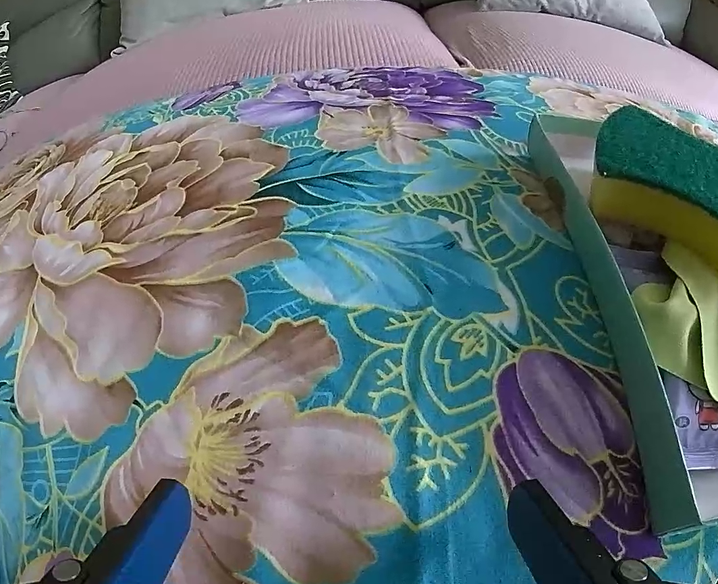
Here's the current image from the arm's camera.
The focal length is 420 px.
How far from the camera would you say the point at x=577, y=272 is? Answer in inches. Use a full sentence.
The camera sees the point at x=577, y=272 at a depth of 7.1 inches.

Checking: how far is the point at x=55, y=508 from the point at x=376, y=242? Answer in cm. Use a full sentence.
Measured point to point, the point at x=55, y=508 and the point at x=376, y=242 are 18.9 centimetres apart.

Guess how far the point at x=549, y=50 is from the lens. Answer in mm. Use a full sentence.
The distance from the camera to the point at x=549, y=50 is 444 millimetres.

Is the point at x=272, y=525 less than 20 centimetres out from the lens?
yes

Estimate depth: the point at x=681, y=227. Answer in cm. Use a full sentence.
From the lens, the point at x=681, y=227 is about 14.2 centimetres away.

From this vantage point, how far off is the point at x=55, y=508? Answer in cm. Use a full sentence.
The camera is separated from the point at x=55, y=508 by 12.0 centimetres.

